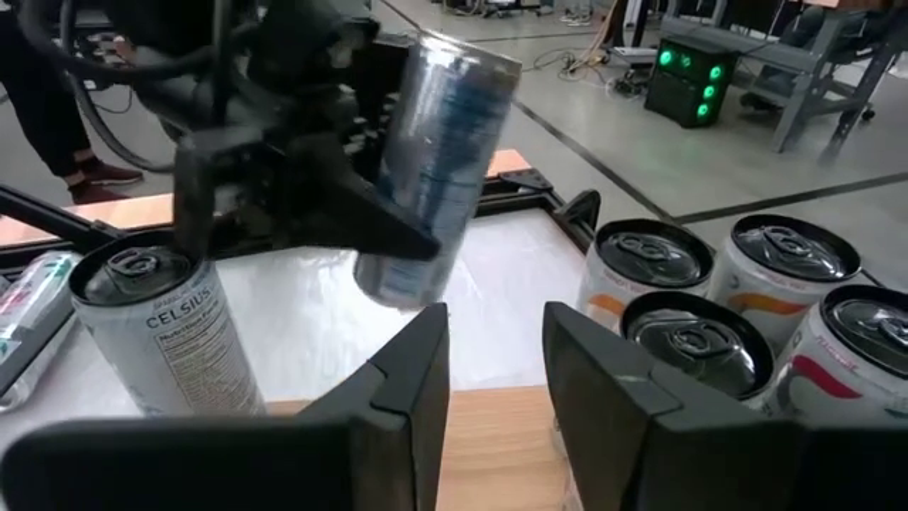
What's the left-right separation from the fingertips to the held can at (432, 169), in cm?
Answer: Left by 2.0 centimeters
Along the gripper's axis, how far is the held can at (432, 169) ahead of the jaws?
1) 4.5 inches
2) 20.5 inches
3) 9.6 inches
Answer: 1
